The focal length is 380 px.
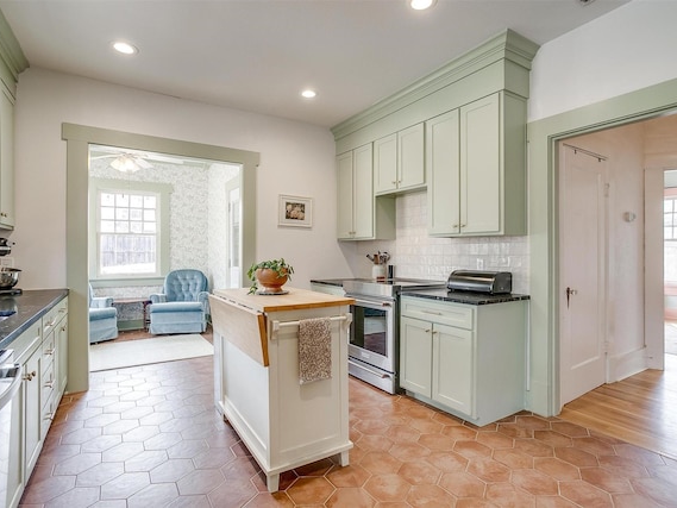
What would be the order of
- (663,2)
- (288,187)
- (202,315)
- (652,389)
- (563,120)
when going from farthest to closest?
(202,315) > (288,187) > (652,389) > (563,120) > (663,2)

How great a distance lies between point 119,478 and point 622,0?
4.23 meters

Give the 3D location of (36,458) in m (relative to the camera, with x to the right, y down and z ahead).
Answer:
(-1.74, 1.18, 2.22)

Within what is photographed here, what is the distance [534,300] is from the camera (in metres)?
2.98

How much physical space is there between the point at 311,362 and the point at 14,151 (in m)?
3.20

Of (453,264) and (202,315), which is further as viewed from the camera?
(202,315)

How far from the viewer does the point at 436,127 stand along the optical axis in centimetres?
346

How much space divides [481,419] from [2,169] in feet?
13.4

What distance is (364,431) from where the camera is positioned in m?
2.73

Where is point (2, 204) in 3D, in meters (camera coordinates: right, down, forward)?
(-2.57, -0.38, 2.96)

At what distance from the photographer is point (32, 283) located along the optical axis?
11.0 ft

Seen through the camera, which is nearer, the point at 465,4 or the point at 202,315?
the point at 465,4

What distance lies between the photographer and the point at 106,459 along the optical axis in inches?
93.3

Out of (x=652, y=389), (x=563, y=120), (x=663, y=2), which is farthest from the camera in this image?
(x=652, y=389)

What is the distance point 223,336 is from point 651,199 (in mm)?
4472

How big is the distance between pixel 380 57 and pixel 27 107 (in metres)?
3.05

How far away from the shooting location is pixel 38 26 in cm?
274

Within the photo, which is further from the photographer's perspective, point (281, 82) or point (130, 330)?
point (130, 330)

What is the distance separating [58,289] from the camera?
133 inches

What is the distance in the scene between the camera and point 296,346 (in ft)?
7.00

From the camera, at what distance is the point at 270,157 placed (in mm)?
4481

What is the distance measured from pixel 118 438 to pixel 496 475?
2.46 m

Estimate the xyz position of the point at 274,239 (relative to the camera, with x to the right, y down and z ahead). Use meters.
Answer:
(-0.75, -0.17, 4.50)
